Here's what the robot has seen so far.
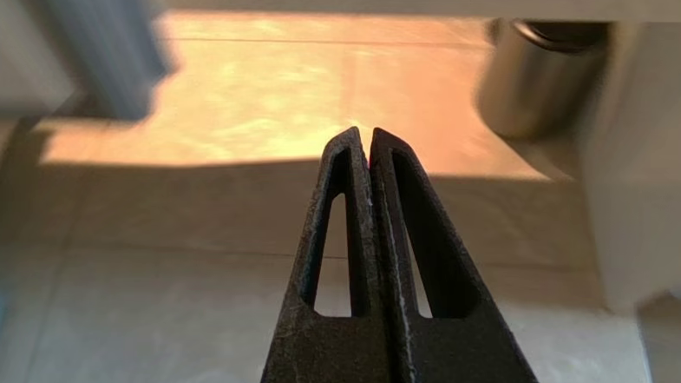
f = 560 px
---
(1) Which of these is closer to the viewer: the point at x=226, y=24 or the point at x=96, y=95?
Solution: The point at x=96, y=95
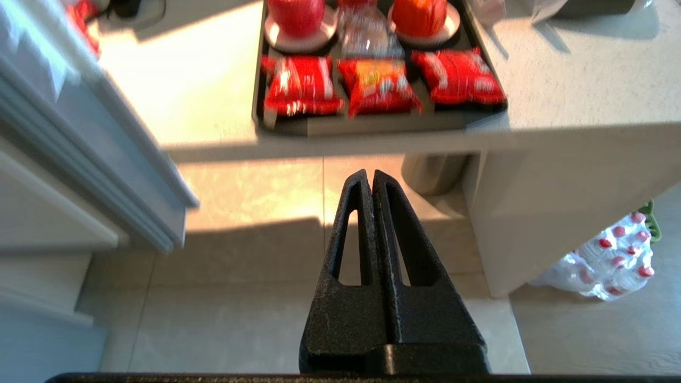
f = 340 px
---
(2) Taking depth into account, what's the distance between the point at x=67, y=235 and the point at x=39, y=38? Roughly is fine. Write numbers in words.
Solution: Twenty centimetres
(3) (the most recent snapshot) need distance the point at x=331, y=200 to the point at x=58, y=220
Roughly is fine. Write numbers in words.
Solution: One hundred eight centimetres
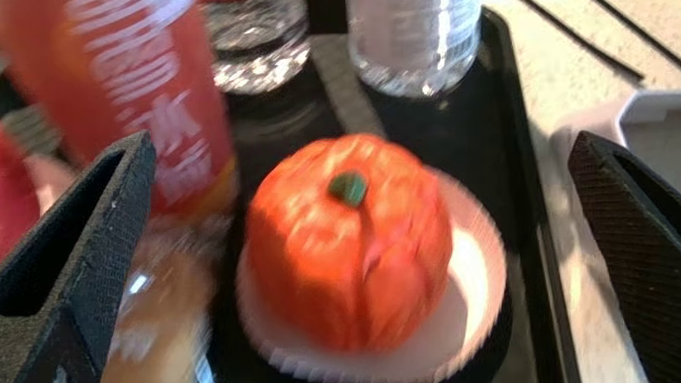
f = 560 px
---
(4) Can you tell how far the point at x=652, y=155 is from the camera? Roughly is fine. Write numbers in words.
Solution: Twenty-five centimetres
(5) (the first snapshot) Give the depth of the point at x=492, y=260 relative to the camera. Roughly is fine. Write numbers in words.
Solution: One hundred twenty-nine centimetres
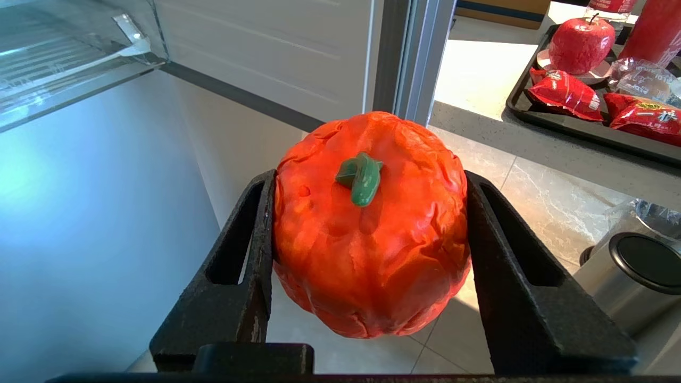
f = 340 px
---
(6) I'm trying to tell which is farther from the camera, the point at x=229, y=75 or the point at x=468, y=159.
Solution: The point at x=468, y=159
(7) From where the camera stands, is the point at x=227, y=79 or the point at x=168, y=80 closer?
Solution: The point at x=227, y=79
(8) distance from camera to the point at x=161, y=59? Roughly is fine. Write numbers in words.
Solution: Fifty-five centimetres
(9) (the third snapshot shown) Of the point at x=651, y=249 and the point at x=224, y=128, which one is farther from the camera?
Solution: The point at x=224, y=128
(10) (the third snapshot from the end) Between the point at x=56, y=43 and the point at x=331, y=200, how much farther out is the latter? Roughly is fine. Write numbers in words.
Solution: One hundred fourteen centimetres
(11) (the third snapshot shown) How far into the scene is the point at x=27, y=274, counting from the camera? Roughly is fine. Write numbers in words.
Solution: Eight centimetres
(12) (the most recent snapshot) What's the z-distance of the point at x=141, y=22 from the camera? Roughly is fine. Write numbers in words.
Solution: Fifty-two centimetres
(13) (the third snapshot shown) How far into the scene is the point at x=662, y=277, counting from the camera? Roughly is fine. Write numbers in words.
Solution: Nine centimetres
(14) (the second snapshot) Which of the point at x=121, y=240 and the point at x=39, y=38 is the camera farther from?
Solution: The point at x=121, y=240
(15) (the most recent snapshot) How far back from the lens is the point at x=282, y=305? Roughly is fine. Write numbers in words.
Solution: One hundred sixteen centimetres
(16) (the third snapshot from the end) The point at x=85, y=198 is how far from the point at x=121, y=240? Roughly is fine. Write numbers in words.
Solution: Nine centimetres
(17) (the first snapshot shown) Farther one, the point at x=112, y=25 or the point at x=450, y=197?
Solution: The point at x=450, y=197
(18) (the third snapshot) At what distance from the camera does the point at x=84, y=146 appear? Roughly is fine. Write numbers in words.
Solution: Twenty centimetres
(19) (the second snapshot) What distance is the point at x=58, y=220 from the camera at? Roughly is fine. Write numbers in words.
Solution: Thirty-one centimetres
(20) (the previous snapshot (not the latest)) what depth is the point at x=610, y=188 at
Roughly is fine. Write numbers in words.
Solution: Eleven centimetres
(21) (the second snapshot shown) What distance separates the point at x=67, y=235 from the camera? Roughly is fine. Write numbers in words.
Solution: Thirty-three centimetres
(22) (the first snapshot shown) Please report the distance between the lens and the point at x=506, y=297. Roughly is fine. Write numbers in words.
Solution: One hundred twenty-six centimetres
